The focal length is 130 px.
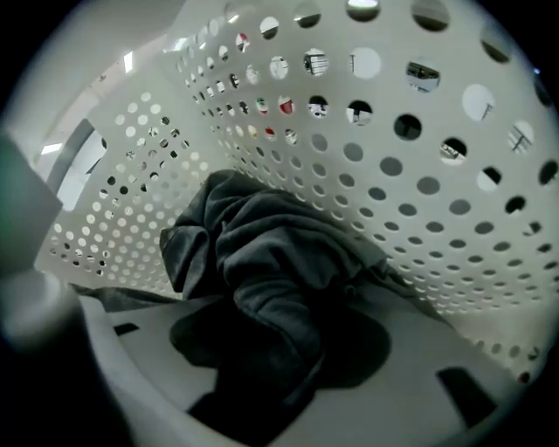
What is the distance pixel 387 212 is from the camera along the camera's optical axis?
68 millimetres

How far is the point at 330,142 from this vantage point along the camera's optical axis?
0.214ft

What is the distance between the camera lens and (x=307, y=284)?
0.315 ft

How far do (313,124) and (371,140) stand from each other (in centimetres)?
2.7

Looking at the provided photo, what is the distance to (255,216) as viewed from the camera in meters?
0.113

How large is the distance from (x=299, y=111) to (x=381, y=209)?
73 millimetres

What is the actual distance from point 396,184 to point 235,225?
11.4cm

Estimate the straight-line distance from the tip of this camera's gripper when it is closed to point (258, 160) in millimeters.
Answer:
121

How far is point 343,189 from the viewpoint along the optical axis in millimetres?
69

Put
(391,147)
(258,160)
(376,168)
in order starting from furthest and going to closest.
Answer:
1. (258,160)
2. (376,168)
3. (391,147)

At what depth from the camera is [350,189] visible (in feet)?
0.215

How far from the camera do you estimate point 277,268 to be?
0.098 m

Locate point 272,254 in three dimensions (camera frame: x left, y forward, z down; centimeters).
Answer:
(0.6, 9.9, 2.1)

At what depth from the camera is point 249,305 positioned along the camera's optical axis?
0.084 meters

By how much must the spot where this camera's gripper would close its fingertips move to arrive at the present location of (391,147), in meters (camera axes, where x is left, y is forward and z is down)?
(-0.047, -0.072, -0.082)

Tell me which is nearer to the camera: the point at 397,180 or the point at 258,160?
the point at 397,180

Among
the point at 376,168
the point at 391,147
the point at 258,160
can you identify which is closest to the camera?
the point at 391,147

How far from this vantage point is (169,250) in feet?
0.421

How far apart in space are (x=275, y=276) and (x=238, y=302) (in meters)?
0.034

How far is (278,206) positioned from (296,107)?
0.075m

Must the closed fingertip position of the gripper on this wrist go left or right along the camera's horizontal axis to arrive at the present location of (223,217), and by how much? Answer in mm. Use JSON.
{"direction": "left", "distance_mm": 50}

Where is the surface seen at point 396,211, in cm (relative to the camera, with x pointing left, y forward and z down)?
(-6.8, 6.3, -0.9)

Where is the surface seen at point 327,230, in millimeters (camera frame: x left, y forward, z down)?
(-38, 103, 4)

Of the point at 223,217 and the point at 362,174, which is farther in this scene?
the point at 223,217

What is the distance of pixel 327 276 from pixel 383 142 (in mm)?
93
